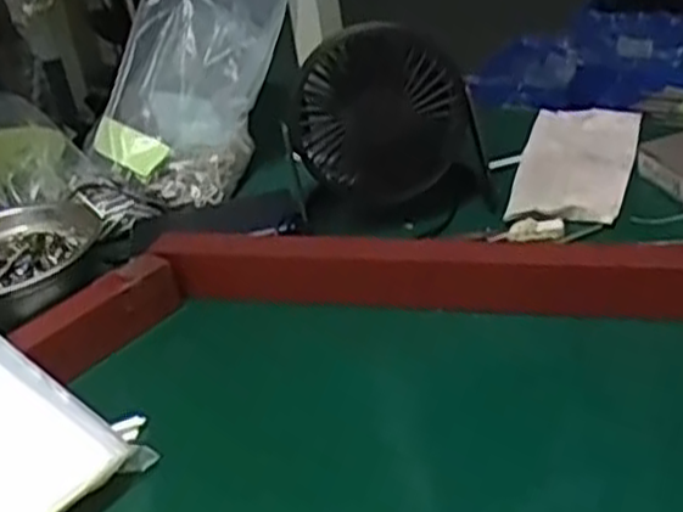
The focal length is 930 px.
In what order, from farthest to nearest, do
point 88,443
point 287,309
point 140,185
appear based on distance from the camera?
1. point 140,185
2. point 287,309
3. point 88,443

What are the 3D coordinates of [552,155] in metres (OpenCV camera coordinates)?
(0.170, -0.082, 0.742)

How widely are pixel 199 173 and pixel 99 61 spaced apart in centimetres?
23.9

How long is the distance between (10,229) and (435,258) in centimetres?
32.0

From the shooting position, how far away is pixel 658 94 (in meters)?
1.854

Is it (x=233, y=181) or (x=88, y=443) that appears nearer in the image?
(x=88, y=443)

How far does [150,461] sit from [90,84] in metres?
0.550

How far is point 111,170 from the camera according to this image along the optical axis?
2.523ft

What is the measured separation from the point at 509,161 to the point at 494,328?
0.773 feet

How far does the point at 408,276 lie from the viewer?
0.586 m

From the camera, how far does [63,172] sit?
0.776 m

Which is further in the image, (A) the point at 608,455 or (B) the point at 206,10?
(B) the point at 206,10

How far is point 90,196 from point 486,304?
0.357 meters

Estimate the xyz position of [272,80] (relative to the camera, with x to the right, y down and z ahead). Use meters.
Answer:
(-0.058, -0.147, 0.780)

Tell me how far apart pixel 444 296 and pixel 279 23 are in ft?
0.974

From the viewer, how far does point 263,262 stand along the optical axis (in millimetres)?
619

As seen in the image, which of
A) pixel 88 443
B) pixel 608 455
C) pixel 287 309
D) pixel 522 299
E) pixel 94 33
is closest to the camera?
pixel 608 455

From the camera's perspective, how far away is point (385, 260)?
59.0cm

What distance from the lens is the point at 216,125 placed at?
0.799m

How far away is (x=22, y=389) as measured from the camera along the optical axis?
0.505 metres

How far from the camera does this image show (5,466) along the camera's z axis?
47.7cm

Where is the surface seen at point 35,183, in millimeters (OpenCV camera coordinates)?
(-242, -58, 750)

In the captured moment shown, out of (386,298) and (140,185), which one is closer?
(386,298)
